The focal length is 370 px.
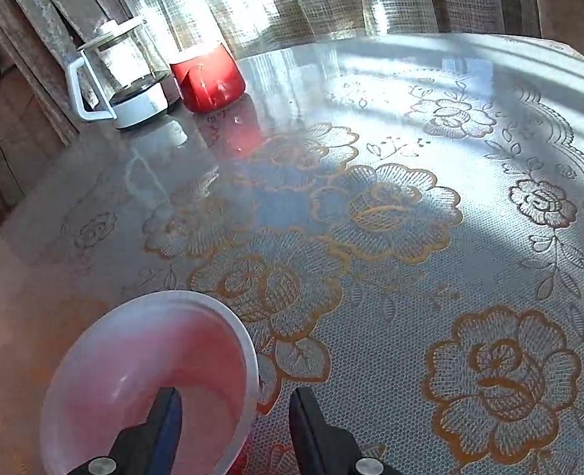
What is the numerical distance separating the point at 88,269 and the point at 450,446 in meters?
0.321

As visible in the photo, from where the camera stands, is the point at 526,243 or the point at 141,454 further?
the point at 526,243

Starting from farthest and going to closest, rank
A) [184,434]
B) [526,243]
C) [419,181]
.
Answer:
[419,181] > [526,243] > [184,434]

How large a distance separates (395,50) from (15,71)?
4.350 feet

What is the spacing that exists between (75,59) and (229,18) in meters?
0.515

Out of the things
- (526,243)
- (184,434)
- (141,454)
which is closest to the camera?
(141,454)

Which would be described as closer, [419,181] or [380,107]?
[419,181]

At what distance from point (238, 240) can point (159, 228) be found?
8.8 cm

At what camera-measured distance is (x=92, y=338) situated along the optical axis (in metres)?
0.169

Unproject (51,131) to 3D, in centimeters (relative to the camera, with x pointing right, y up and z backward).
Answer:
(-93.4, 47.0, -121.8)

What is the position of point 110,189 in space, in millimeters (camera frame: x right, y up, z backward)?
(-219, 66, -412)

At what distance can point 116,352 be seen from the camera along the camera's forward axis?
0.579 feet

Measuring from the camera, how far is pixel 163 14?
0.821 meters

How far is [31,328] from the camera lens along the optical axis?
0.268 meters

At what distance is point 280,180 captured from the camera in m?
0.321

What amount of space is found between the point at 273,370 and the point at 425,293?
99mm

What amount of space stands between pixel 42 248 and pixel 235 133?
267 mm

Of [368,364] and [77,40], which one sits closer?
[368,364]

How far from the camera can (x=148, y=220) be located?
33.4 cm

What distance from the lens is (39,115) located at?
116.7cm

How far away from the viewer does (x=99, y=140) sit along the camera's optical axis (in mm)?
574

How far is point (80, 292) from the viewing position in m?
0.285

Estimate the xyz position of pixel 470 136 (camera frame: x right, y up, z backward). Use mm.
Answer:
(168, 99, -310)
